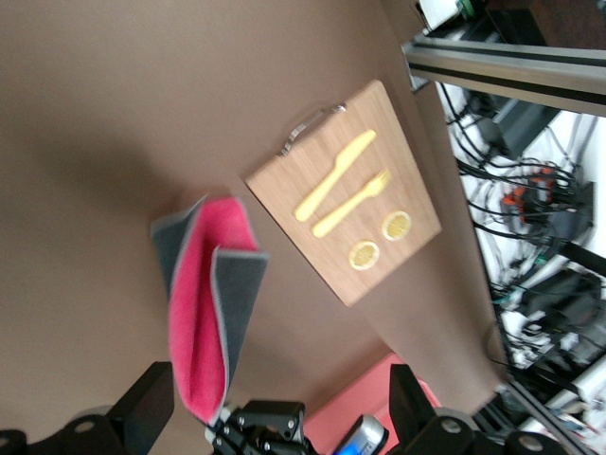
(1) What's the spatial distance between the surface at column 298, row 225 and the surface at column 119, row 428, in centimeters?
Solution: 42.3 centimeters
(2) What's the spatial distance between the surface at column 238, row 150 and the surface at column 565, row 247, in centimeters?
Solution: 80.0 centimeters
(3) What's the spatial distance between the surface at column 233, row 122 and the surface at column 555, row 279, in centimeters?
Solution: 94.2 centimeters
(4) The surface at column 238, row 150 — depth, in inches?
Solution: 18.6 inches
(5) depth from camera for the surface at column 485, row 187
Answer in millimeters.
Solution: 689 millimeters
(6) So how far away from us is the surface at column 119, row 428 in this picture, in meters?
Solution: 0.111 meters
